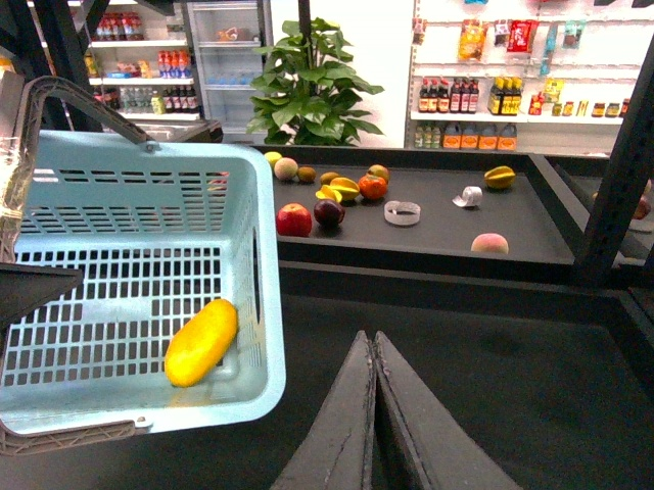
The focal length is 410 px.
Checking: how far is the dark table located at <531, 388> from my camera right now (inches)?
24.8

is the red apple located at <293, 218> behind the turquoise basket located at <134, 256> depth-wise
Yes

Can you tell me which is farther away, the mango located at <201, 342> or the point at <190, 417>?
mango located at <201, 342>

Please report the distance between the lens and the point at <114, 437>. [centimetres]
31.1

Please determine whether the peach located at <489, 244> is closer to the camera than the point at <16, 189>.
No

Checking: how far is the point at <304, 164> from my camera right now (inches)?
59.0

